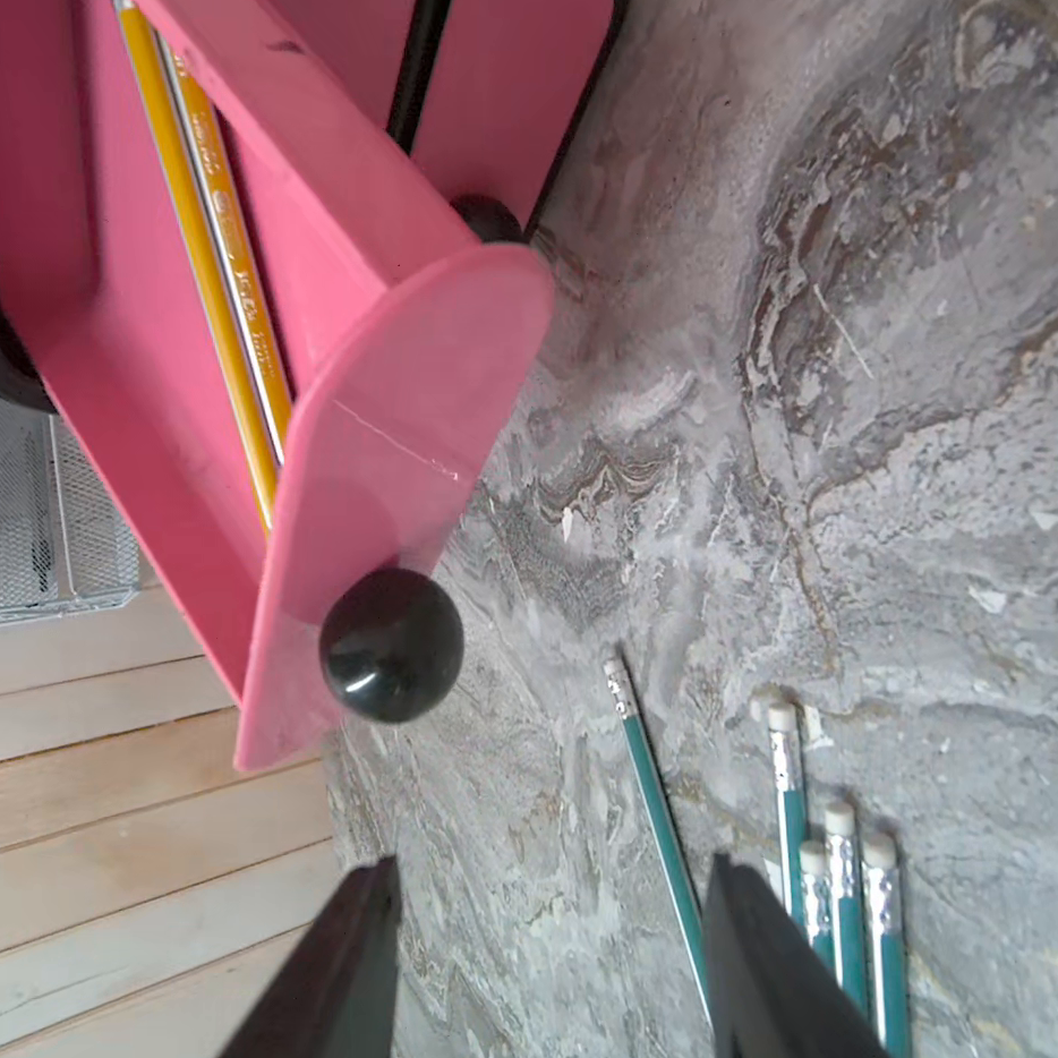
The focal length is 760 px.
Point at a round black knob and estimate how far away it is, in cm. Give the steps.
Location: (390, 646)
Endpoints: (342, 596), (444, 698)
Apparent size = √((444 - 342)² + (698 - 596)²) = 144 px
True size ≈ 2.9 cm
Depth = focal length · true size / apparent size = 760 · 2.9 / 144 = 15.3 cm
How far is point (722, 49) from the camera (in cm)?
20.5
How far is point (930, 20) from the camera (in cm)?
15.6
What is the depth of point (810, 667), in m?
0.20
